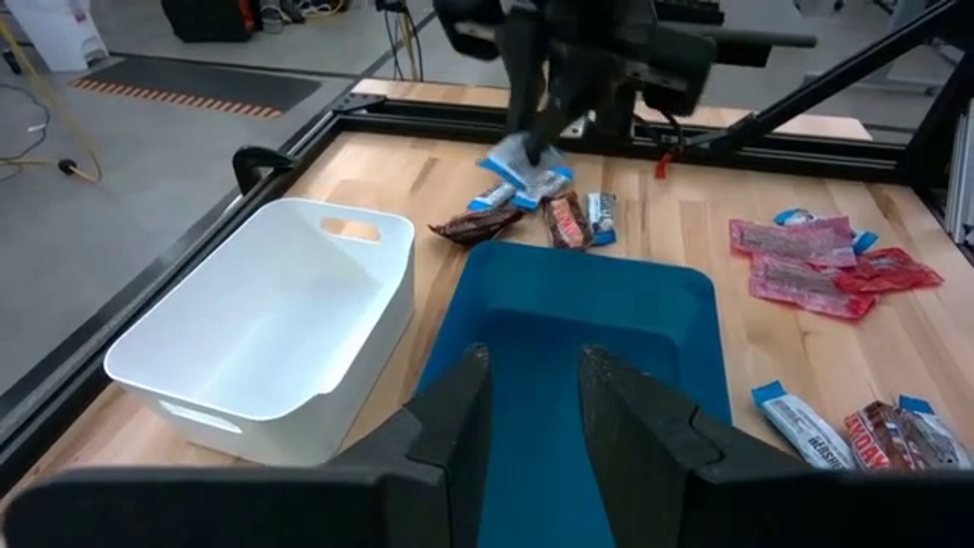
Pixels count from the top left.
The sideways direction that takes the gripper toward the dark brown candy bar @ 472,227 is left.
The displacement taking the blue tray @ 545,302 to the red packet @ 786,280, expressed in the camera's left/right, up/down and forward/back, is 227 millimeters to the right, 18 millimeters up and 34 millimeters forward.
